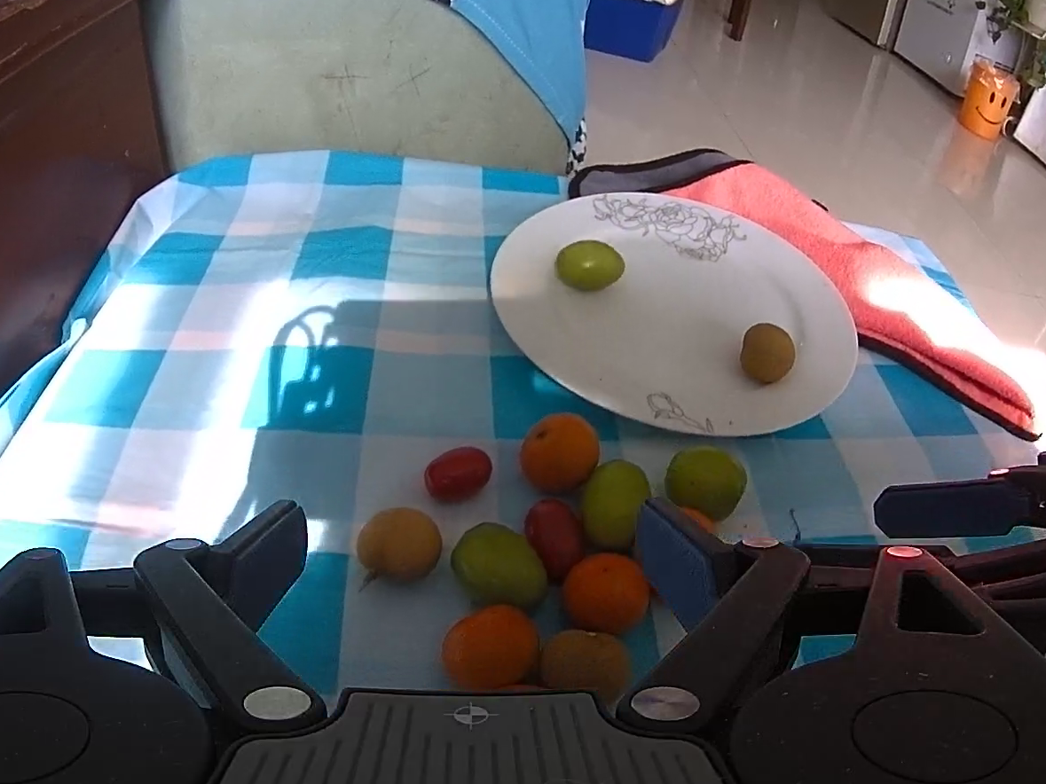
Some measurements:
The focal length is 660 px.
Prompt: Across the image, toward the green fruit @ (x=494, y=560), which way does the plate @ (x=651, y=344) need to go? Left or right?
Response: Left.

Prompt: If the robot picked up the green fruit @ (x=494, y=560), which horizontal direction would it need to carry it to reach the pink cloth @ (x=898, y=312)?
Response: Right.

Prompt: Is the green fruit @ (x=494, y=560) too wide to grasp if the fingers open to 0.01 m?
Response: Yes.

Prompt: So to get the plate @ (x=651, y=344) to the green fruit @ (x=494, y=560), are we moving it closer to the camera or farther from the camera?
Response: Closer.

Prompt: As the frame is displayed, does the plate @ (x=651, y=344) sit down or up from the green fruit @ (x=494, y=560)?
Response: Up.

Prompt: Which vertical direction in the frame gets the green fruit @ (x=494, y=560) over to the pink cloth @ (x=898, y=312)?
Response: Up.

